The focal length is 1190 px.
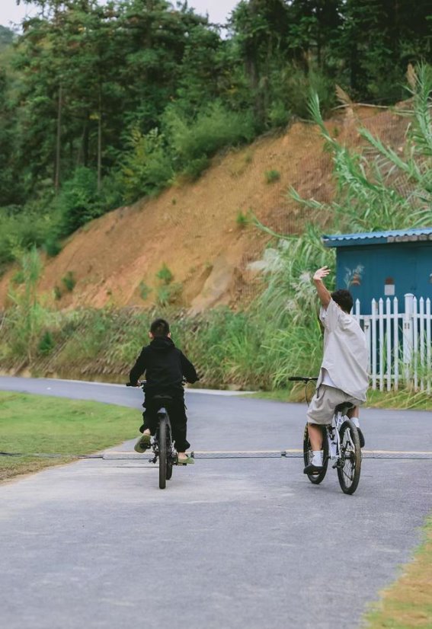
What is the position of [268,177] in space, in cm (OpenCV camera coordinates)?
(175, -457, 3969)

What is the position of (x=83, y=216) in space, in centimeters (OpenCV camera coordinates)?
(-536, -396, 4828)

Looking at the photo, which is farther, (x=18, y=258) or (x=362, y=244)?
(x=18, y=258)

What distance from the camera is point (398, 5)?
36.9 metres

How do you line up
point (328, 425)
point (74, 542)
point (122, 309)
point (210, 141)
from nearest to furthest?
1. point (74, 542)
2. point (328, 425)
3. point (122, 309)
4. point (210, 141)

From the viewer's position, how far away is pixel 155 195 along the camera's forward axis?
145 feet

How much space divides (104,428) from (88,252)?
2801 centimetres

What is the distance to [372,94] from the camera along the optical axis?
39.5 m

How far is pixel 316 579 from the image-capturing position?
664 cm

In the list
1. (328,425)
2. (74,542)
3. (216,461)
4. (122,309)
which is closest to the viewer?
(74,542)

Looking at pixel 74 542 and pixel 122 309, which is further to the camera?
pixel 122 309

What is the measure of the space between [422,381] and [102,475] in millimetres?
9075

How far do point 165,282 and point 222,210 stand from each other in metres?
3.77

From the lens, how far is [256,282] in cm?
3441

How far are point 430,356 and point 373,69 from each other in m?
20.4

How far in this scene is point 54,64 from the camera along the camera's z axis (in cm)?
5106

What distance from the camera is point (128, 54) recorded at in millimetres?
48281

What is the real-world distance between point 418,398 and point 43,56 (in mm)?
37042

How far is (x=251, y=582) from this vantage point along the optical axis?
653cm

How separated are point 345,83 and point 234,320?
1534 centimetres

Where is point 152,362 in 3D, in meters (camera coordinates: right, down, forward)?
(-0.60, 0.45, 11.16)

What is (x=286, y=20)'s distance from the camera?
130 ft

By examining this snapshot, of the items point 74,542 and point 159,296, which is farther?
point 159,296
